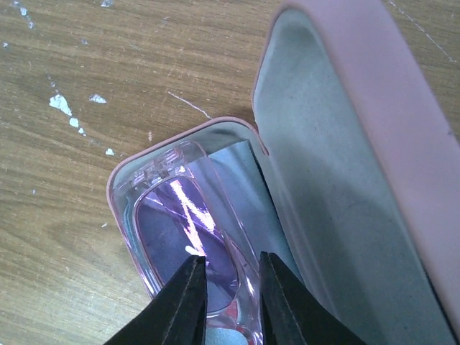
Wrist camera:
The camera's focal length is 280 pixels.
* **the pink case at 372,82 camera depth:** 4.5 cm.
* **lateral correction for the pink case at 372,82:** Right.
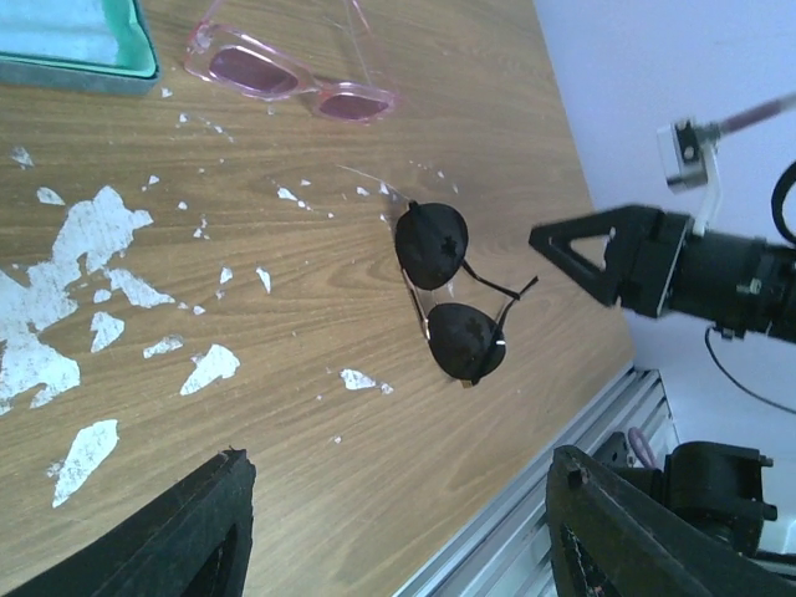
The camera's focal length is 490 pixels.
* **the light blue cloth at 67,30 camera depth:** 22.4 cm.
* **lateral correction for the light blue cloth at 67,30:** Left.
